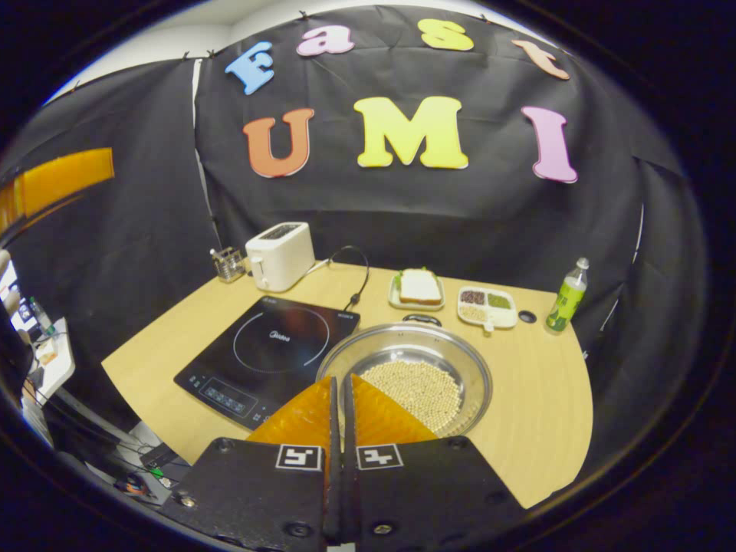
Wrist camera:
What depth would a depth sensor at the camera report for the cooktop seen at (270, 356)?
Options: 39.2 centimeters | 26.2 centimeters | 87.7 centimeters | 58.6 centimeters
=> 39.2 centimeters
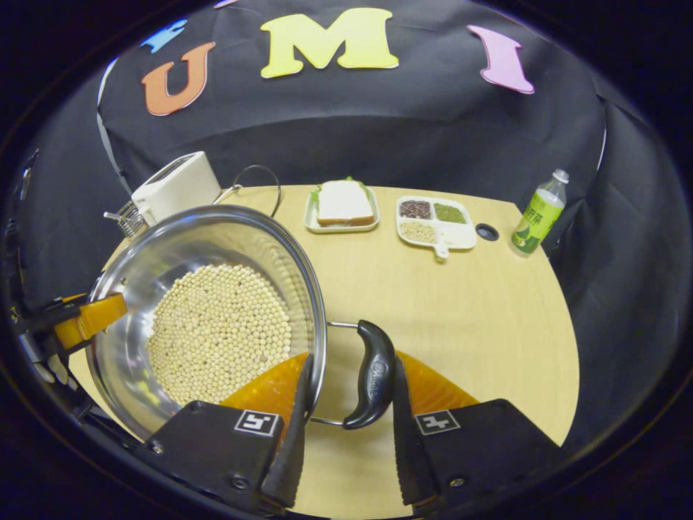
What depth would a depth sensor at the camera report for point (374, 301)?
Options: 19.4 centimeters | 34.7 centimeters
=> 34.7 centimeters
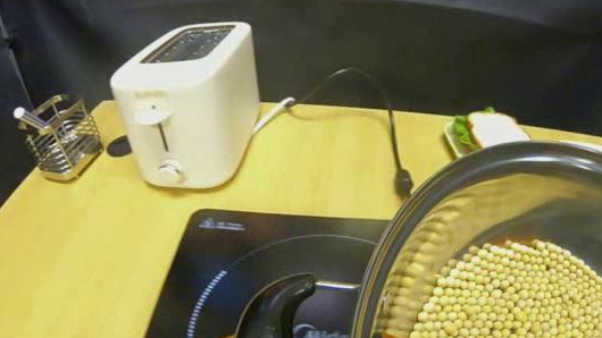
What depth would a depth sensor at the camera report for the white toaster seen at (189, 101)?
Options: 102.0 centimeters | 58.4 centimeters | 33.4 centimeters | 19.1 centimeters
=> 33.4 centimeters
